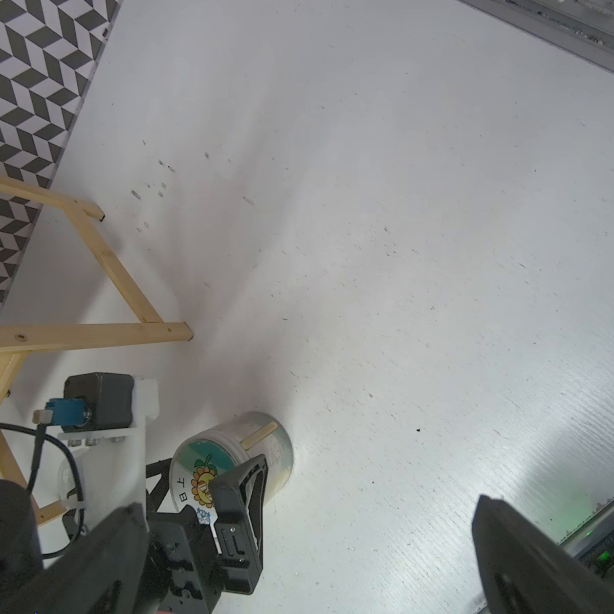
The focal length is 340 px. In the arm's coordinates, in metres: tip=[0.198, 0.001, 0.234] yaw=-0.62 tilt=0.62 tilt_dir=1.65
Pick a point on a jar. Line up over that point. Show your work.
Jar: at (261, 433)
Where the gripper would land: (393, 384)
Offset right in the image ≈ -0.107 m
Offset up in the image ≈ -0.043 m
Image right, in the arm's axes = (cos(yaw), sin(yaw)) = (cos(-0.62), sin(-0.62)) = (0.814, -0.581)
Image up, in the arm's axes = (-sin(yaw), cos(yaw)) = (0.581, 0.814)
Move = offset right × image right + offset up × image up = -0.107 × (0.814, -0.581) + (-0.043) × (0.581, 0.814) = (-0.112, 0.027) m
New position = tip + move = (0.198, 0.001) + (-0.112, 0.027) = (0.086, 0.028) m
Distance to move = √((-0.112)² + 0.027²) = 0.115 m
Lined up already (within 0.02 m)? 0.115 ≥ 0.02, so no
